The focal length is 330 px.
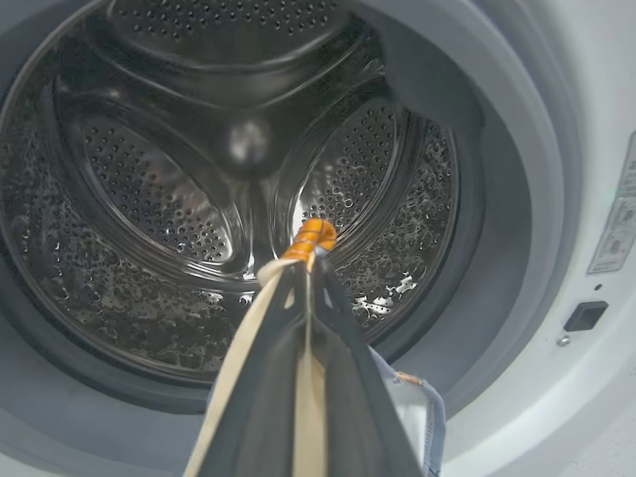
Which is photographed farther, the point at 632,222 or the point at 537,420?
the point at 537,420

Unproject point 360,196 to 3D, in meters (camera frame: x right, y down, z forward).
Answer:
(0.061, -0.061, 0.480)

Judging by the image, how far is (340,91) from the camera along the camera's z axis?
0.421 m

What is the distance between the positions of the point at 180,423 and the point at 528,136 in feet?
0.995

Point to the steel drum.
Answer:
(160, 198)

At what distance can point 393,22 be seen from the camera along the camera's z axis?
9.8cm

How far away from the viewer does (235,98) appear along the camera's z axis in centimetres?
40.8

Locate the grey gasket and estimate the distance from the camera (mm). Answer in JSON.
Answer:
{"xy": [504, 218], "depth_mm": 168}

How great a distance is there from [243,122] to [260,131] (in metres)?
0.024

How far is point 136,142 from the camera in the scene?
423mm

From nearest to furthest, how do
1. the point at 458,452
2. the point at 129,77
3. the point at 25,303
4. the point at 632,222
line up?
the point at 632,222 < the point at 25,303 < the point at 458,452 < the point at 129,77

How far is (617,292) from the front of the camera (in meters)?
0.188

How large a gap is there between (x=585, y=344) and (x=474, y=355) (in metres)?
0.078

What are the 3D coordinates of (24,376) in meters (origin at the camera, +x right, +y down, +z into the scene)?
(-0.177, 0.083, 0.190)

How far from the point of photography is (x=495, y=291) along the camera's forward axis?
18.9 cm

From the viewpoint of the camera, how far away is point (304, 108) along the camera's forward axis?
429 mm

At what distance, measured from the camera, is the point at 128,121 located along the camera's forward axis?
40.9cm

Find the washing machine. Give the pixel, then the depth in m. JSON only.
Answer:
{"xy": [623, 371], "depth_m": 0.210}

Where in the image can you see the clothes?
[414, 409]

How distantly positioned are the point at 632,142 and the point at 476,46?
0.303ft

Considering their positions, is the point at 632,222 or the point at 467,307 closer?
the point at 632,222
